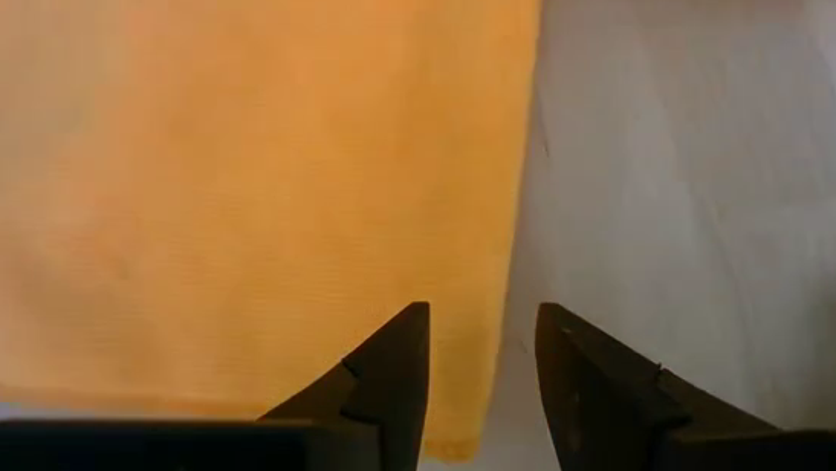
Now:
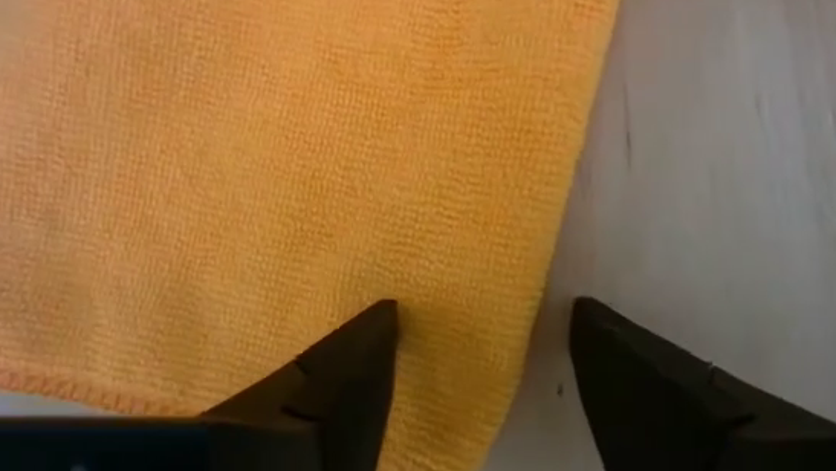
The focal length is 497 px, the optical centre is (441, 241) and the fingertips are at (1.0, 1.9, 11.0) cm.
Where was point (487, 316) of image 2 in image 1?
[471, 312]
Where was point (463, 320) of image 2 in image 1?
[454, 316]
